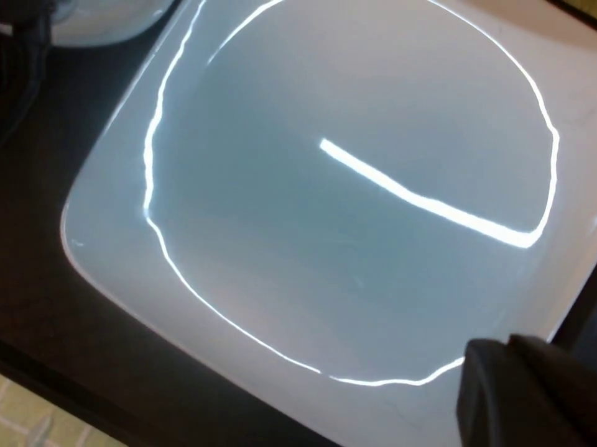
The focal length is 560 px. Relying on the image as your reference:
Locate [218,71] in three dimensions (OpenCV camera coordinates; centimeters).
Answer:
(-4.2, -7.9, 29.5)

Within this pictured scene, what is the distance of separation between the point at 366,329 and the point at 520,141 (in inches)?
4.86

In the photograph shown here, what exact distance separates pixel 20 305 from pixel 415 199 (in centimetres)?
21.0

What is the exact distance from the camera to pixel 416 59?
292 millimetres

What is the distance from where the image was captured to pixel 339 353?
0.283 metres

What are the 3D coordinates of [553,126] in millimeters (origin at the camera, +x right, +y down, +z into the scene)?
(128, -49, 286)

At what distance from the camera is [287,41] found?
0.968 ft

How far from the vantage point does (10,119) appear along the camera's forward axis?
0.973 ft

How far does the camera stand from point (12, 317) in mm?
290

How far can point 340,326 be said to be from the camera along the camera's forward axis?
0.285 metres

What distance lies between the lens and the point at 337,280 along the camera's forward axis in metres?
0.287

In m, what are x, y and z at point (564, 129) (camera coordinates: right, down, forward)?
(0.133, -0.047, 0.285)

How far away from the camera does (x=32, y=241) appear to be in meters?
0.292

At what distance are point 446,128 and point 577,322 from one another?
0.377 ft

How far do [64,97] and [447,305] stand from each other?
0.224 m

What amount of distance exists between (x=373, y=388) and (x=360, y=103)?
0.476ft

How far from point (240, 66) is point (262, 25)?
24 millimetres

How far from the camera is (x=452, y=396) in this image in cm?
28.0
